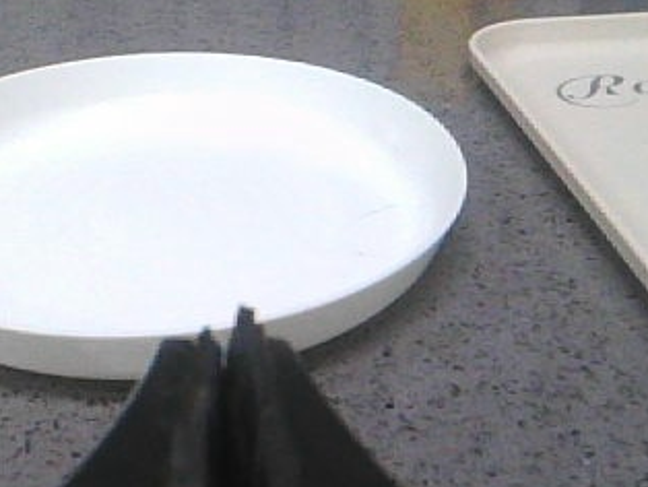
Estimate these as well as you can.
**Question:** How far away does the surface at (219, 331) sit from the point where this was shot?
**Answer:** About 26.1 centimetres

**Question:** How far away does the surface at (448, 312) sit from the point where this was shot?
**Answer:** About 27.1 centimetres

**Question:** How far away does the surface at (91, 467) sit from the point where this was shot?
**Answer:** About 8.8 centimetres

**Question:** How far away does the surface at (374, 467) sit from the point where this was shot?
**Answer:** About 9.2 centimetres

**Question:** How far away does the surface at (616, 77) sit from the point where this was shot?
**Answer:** About 41.8 centimetres

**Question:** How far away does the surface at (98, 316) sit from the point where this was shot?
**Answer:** About 26.5 centimetres

